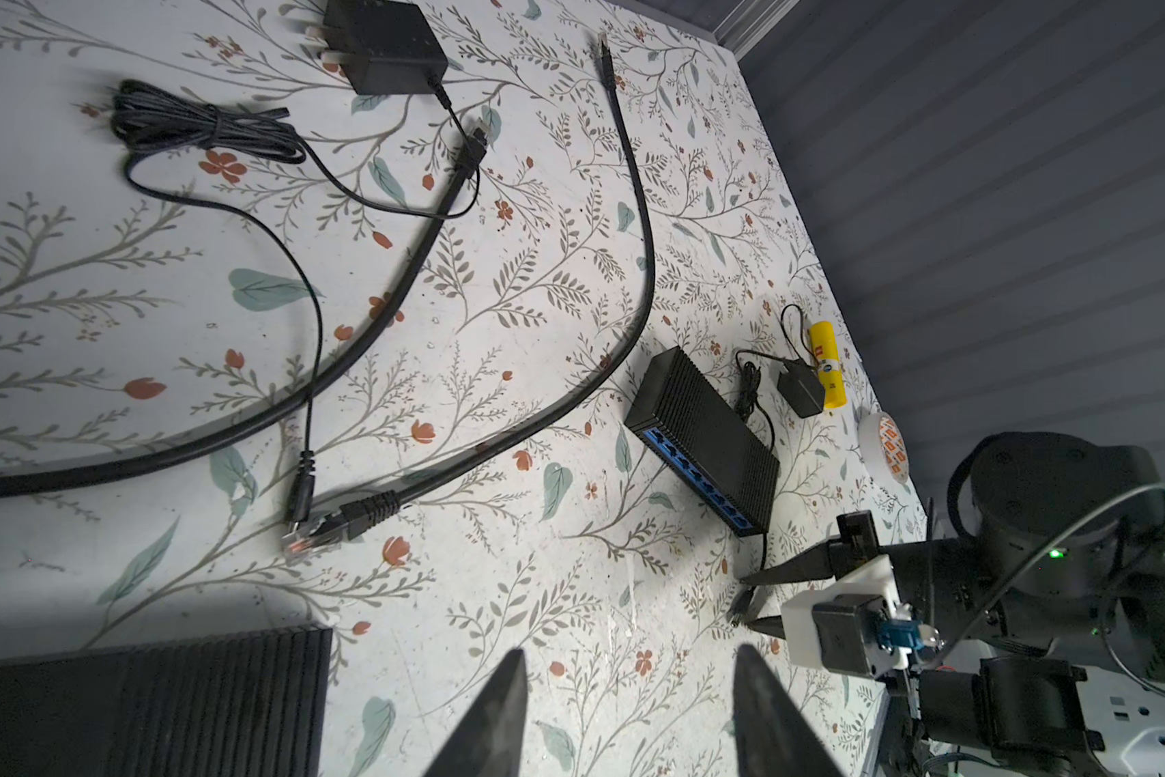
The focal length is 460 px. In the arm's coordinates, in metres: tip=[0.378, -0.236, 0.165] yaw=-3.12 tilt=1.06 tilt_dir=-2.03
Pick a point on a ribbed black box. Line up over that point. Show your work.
Ribbed black box: pixel (152, 709)
Spot straight below the gripper: (403, 654)
Error right in the image ~ -0.074 m
Error up in the image ~ -0.010 m
Image right, in the arm's axes = (cos(yaw), sin(yaw)) = (cos(-3.12), sin(-3.12)) = (-1.000, -0.022)
Image up, in the arm's axes = (-sin(yaw), cos(yaw)) = (0.022, -1.000)
Move = error right * image right + error up * image up = -0.074 * (-1.000, -0.022) + (-0.010) * (0.022, -1.000) = (0.074, 0.012) m
Goal = tip + move = (0.378, -0.236) + (0.074, 0.012) = (0.452, -0.224) m
Length of the move = sqrt(0.074**2 + 0.012**2) = 0.075 m
Lined up to begin with (within 0.02 m)? 0.075 >= 0.02, so no
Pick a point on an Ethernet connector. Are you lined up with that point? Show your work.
Ethernet connector: pixel (321, 528)
Spot straight below the gripper: (403, 654)
Error right in the image ~ -0.043 m
Error up in the image ~ 0.043 m
Image right, in the arm's axes = (cos(yaw), sin(yaw)) = (cos(-3.12), sin(-3.12)) = (-1.000, -0.022)
Image up, in the arm's axes = (-sin(yaw), cos(yaw)) = (0.022, -1.000)
Move = error right * image right + error up * image up = -0.043 * (-1.000, -0.022) + 0.043 * (0.022, -1.000) = (0.044, -0.042) m
Goal = tip + move = (0.378, -0.236) + (0.044, -0.042) = (0.422, -0.278) m
Length of the move = sqrt(0.044**2 + (-0.042)**2) = 0.061 m
Lined up (within 0.02 m)? 0.061 >= 0.02, so no
